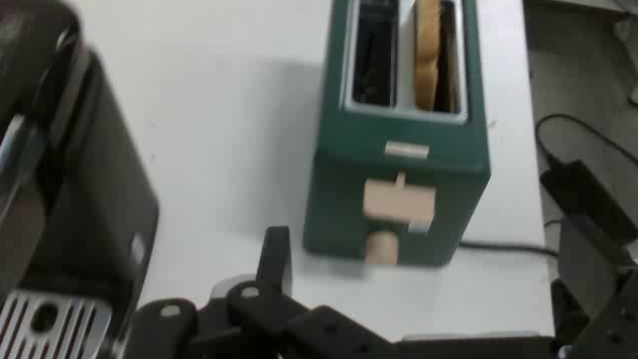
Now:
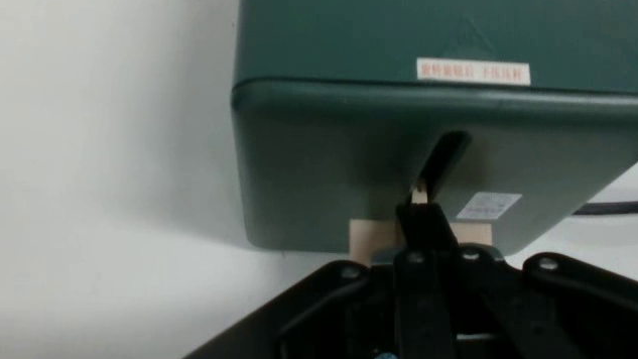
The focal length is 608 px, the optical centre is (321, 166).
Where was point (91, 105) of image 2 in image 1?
[220, 174]
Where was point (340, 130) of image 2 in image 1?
[355, 169]
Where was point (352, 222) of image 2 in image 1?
[360, 226]
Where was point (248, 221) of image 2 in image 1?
[307, 228]
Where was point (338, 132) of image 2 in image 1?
[355, 170]
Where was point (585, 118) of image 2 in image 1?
[451, 169]
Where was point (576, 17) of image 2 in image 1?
[449, 132]
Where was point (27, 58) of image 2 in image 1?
[186, 149]
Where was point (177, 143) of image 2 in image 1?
[266, 197]
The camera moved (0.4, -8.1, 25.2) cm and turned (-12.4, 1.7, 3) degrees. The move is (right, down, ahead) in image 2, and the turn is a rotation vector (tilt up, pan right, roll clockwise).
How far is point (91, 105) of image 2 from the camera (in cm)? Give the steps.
Same point in image 1: (220, 174)
Lens distortion: small
Without the rotation = (220, 174) rotated by (12.4, -1.7, -3) degrees = (196, 46)
Parallax in x = 196 − 91 = 105 px
Pixels from centre = 196 − 321 = -125 px
Depth = (focal length × move right − pixels from centre × move ahead) / parallax = (608 × 0.4 − (-125) × 25.2) / 105 = (243.2 − (-3150)) / 105 = 3393.2 / 105 = 32.3 cm
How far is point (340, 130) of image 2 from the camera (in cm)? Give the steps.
Same point in image 1: (355, 169)
Lens distortion: small
Without the rotation = (355, 169) rotated by (12.4, -1.7, -3) degrees = (334, 34)
Parallax in y = 34 − 130 = -96 px
Pixels from centre = 34 − 166 = -132 px
Depth = (focal length × move down − pixels from centre × move ahead) / parallax = (608 × (-8.1) − (-132) × 25.2) / (-96) = (-4924.8 − (-3326.4)) / (-96) = -1598.4 / (-96) = 16.7 cm
